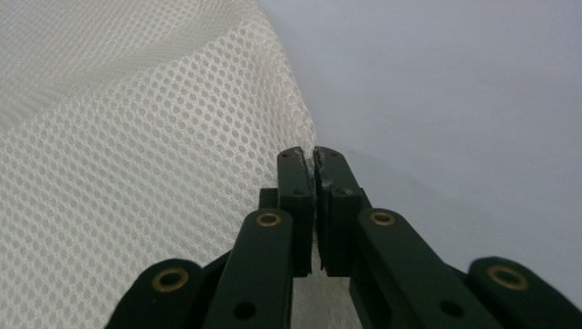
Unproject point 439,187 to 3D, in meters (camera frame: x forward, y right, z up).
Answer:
(0.112, 0.056, -0.009)

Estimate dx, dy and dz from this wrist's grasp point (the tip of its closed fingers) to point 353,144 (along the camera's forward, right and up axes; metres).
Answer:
(0.012, 0.017, 0.015)

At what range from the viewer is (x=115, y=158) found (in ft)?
0.399

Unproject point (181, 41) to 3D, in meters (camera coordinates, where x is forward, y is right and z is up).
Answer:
(0.158, -0.058, 0.065)

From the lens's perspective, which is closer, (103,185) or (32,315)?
(32,315)

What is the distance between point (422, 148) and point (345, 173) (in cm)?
5.1

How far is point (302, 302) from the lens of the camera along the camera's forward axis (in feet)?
0.285

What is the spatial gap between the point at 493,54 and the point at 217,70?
0.415 ft

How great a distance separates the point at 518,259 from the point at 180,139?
13.0 centimetres

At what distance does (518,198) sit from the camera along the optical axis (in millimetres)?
107

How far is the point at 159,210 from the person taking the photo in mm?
106

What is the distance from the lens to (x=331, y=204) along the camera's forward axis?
0.247 feet

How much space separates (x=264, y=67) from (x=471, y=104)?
0.300ft

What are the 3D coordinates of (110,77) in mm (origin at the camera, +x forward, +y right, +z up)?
(152, -92, 45)

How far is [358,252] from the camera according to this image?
2.91 inches

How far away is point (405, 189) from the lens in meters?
0.114

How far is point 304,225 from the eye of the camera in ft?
0.256

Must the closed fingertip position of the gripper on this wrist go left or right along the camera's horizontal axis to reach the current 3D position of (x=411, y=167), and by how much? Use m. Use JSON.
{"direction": "right", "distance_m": 0.039}

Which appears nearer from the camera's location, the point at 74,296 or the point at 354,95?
the point at 74,296

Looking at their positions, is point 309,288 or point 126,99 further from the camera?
point 126,99

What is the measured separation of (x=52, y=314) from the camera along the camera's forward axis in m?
0.093

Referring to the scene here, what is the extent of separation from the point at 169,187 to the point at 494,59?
15.0cm

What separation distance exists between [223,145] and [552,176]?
4.84 inches

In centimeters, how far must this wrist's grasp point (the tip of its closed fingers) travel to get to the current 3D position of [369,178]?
2.3

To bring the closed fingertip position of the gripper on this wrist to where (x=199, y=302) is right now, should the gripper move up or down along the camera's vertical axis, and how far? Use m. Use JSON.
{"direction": "down", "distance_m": 0.019}
